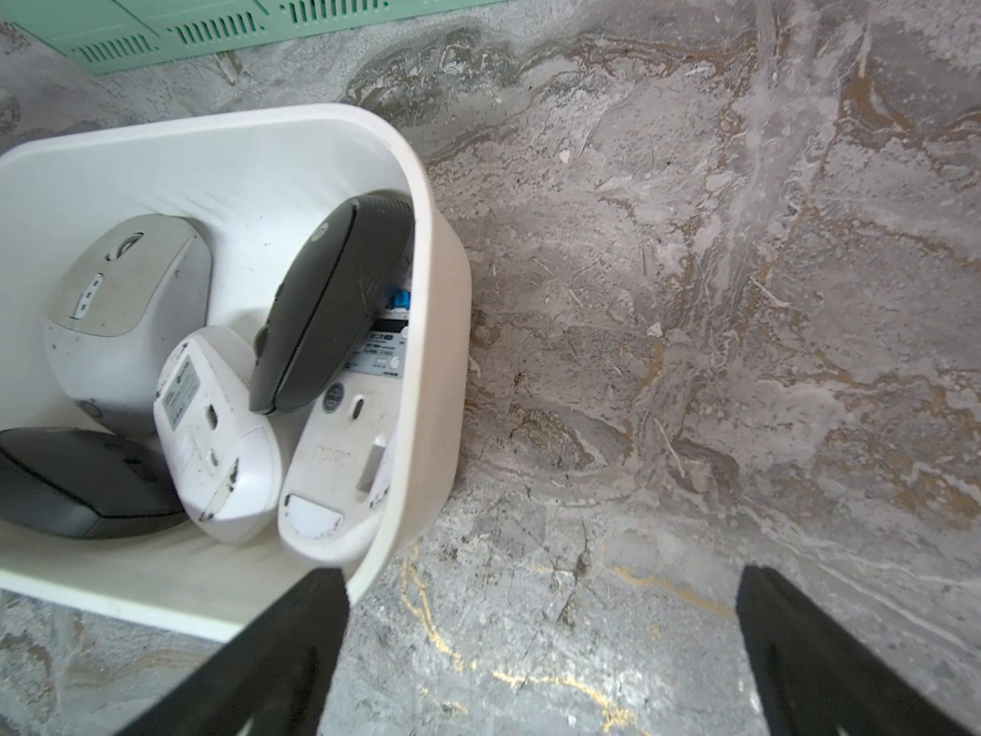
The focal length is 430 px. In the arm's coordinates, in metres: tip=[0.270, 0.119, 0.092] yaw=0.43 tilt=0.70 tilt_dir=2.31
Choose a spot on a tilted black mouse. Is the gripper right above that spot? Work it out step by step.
Tilted black mouse: at (333, 310)
Going straight down, the gripper lands at: (600, 521)
Gap right in the picture ≈ -0.089 m
Gap up in the picture ≈ 0.073 m
Picture right, in the arm's axes = (cos(yaw), sin(yaw)) = (cos(0.43), sin(0.43)) = (0.909, 0.417)
Picture up, in the arm's axes = (-sin(yaw), cos(yaw)) = (-0.417, 0.909)
Move = gap right · picture right + gap up · picture up = -0.089 · (0.909, 0.417) + 0.073 · (-0.417, 0.909) = (-0.111, 0.029) m
Target = tip + move = (0.270, 0.119) + (-0.111, 0.029) = (0.159, 0.148) m
Length of the move = √((-0.111)² + 0.029²) = 0.115 m
Lined up (within 0.02 m)? 0.115 ≥ 0.02, so no
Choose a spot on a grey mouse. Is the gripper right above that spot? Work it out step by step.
Grey mouse: at (125, 310)
Going straight down, the gripper lands at: (600, 521)
Gap right in the picture ≈ -0.218 m
Gap up in the picture ≈ 0.083 m
Picture right, in the arm's axes = (cos(yaw), sin(yaw)) = (cos(0.43), sin(0.43)) = (0.909, 0.417)
Picture up, in the arm's axes = (-sin(yaw), cos(yaw)) = (-0.417, 0.909)
Move = gap right · picture right + gap up · picture up = -0.218 · (0.909, 0.417) + 0.083 · (-0.417, 0.909) = (-0.233, -0.015) m
Target = tip + move = (0.270, 0.119) + (-0.233, -0.015) = (0.037, 0.104) m
Length of the move = √((-0.233)² + (-0.015)²) = 0.233 m
Lined up (within 0.02 m)? 0.233 ≥ 0.02, so no
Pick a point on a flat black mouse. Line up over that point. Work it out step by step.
Flat black mouse: at (72, 484)
Going straight down, the gripper lands at: (600, 521)
Gap right in the picture ≈ -0.202 m
Gap up in the picture ≈ 0.011 m
Picture right, in the arm's axes = (cos(yaw), sin(yaw)) = (cos(0.43), sin(0.43)) = (0.909, 0.417)
Picture up, in the arm's axes = (-sin(yaw), cos(yaw)) = (-0.417, 0.909)
Move = gap right · picture right + gap up · picture up = -0.202 · (0.909, 0.417) + 0.011 · (-0.417, 0.909) = (-0.188, -0.074) m
Target = tip + move = (0.270, 0.119) + (-0.188, -0.074) = (0.082, 0.045) m
Length of the move = √((-0.188)² + (-0.074)²) = 0.202 m
Lined up before moving (within 0.02 m)? 0.202 ≥ 0.02, so no
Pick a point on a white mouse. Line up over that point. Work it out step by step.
White mouse: at (346, 457)
Going straight down, the gripper lands at: (600, 521)
Gap right in the picture ≈ -0.087 m
Gap up in the picture ≈ 0.023 m
Picture right, in the arm's axes = (cos(yaw), sin(yaw)) = (cos(0.43), sin(0.43)) = (0.909, 0.417)
Picture up, in the arm's axes = (-sin(yaw), cos(yaw)) = (-0.417, 0.909)
Move = gap right · picture right + gap up · picture up = -0.087 · (0.909, 0.417) + 0.023 · (-0.417, 0.909) = (-0.089, -0.015) m
Target = tip + move = (0.270, 0.119) + (-0.089, -0.015) = (0.181, 0.104) m
Length of the move = √((-0.089)² + (-0.015)²) = 0.090 m
Lined up before moving (within 0.02 m)? 0.090 ≥ 0.02, so no
